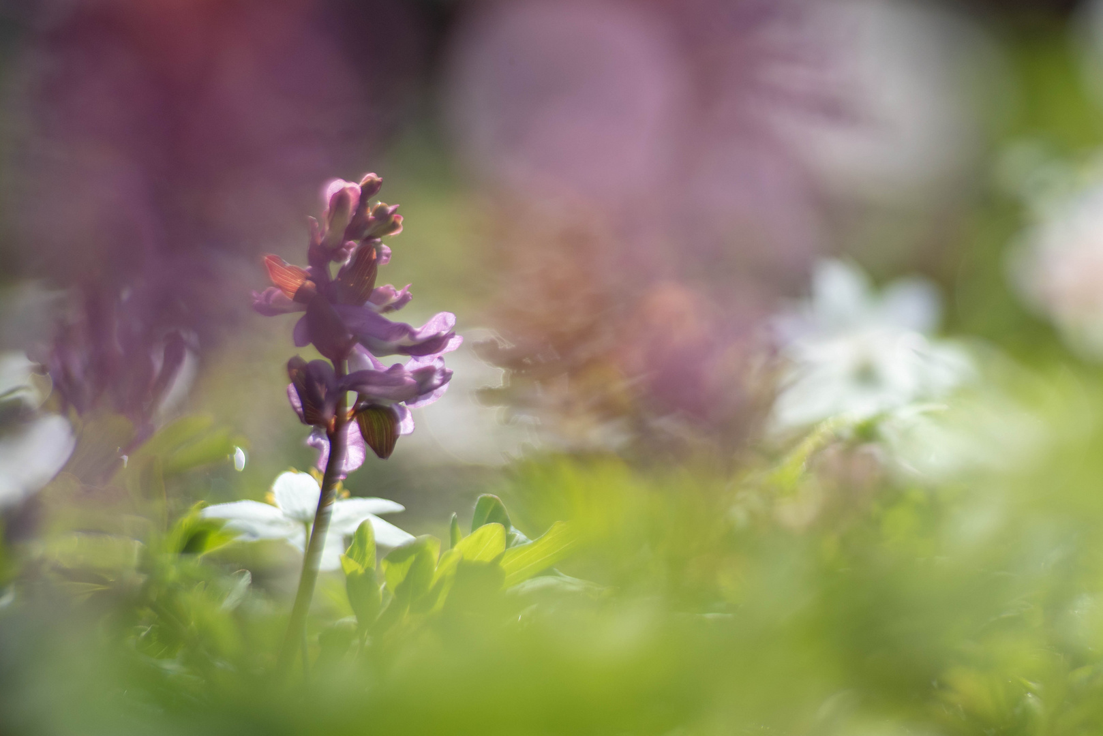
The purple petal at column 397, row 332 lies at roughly 17.3 centimeters from the camera.
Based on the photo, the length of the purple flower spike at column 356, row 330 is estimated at 4.6 centimeters.
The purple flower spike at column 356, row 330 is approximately 3.3 centimeters in width.
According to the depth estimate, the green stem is 16.4 centimeters from the camera.
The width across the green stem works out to 0.2 centimeters.
